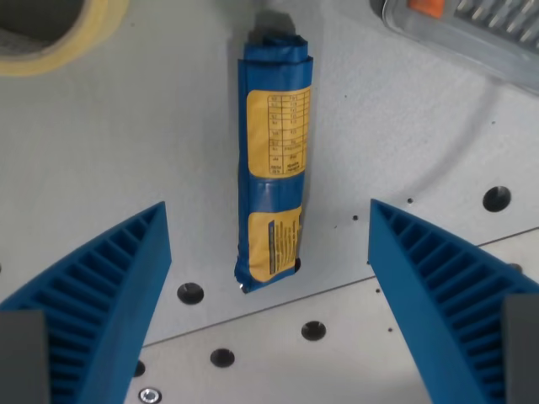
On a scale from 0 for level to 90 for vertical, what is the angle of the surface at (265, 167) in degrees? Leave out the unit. 11
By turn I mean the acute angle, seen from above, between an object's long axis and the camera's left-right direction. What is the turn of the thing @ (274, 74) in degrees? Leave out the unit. 87
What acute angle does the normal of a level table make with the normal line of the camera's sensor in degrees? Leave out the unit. 26
